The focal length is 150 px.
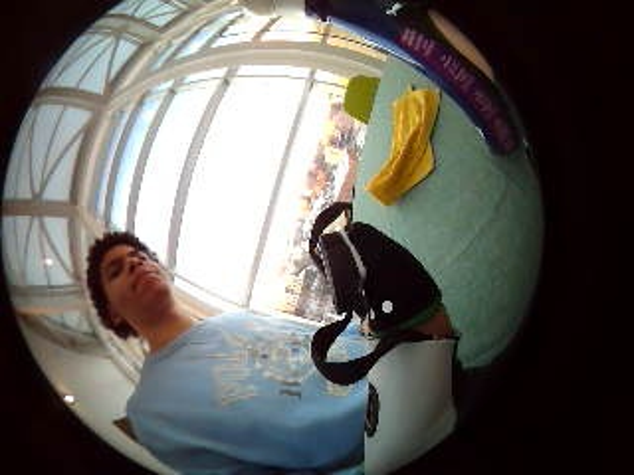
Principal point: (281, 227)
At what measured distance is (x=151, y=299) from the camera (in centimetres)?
27.4

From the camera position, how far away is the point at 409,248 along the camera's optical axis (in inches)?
8.28

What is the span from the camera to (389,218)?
30.7cm

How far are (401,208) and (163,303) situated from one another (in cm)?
59.3

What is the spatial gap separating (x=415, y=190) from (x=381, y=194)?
2.95 inches

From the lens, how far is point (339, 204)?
101.8cm

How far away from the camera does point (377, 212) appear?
37.7cm

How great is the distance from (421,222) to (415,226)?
15 mm

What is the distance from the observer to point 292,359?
0.202m

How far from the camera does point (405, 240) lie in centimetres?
22.8

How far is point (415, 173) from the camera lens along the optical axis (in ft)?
0.737

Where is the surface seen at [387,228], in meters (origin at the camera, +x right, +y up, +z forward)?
(0.240, -0.003, 0.305)

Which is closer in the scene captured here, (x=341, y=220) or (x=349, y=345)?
(x=349, y=345)

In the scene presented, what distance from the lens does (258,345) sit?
0.236 meters

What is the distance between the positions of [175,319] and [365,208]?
0.640 meters

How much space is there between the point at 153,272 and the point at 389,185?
62.1 centimetres

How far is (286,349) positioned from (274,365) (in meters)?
0.049

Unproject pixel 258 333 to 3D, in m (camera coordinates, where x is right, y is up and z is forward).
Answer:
(-0.047, -0.224, 0.278)

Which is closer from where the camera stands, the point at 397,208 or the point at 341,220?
the point at 397,208

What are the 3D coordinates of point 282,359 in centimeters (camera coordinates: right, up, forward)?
(0.2, -22.0, 20.3)
